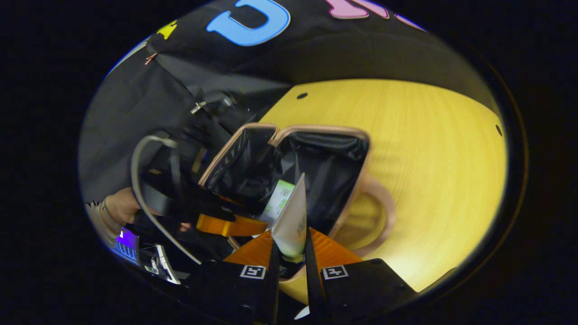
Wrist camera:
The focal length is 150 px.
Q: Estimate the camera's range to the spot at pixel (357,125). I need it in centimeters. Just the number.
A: 32.7
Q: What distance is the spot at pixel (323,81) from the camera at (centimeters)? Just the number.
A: 55.2
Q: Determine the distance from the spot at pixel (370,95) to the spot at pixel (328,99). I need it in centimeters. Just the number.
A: 15.8
